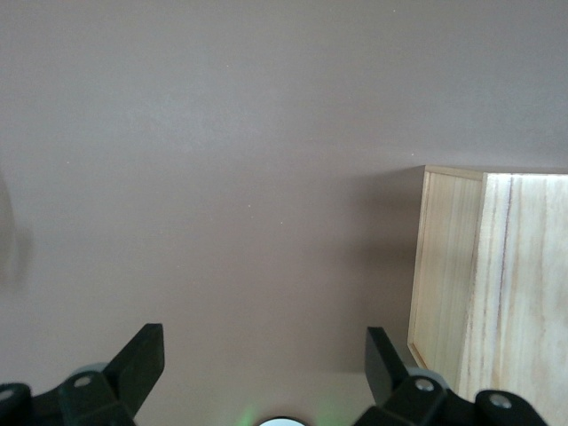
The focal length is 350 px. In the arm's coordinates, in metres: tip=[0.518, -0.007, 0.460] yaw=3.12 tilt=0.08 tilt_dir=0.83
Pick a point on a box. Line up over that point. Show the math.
Box: pixel (496, 293)
Spot straight below the gripper: (294, 213)
Gap right in the image ≈ 0.253 m
Gap up in the image ≈ -0.074 m
Image right, in the arm's axes = (cos(yaw), sin(yaw)) = (cos(3.12), sin(3.12)) = (-1.000, 0.022)
Image up, in the arm's axes = (-sin(yaw), cos(yaw)) = (-0.022, -1.000)
Move = gap right × image right + gap up × image up = 0.253 × (-1.000, 0.022) + (-0.074) × (-0.022, -1.000) = (-0.251, 0.080) m
New position = tip + move = (0.518, -0.007) + (-0.251, 0.080) = (0.267, 0.073) m
Distance to move = √((-0.251)² + 0.080²) = 0.263 m
Lined up already (within 0.02 m)? 0.263 ≥ 0.02, so no
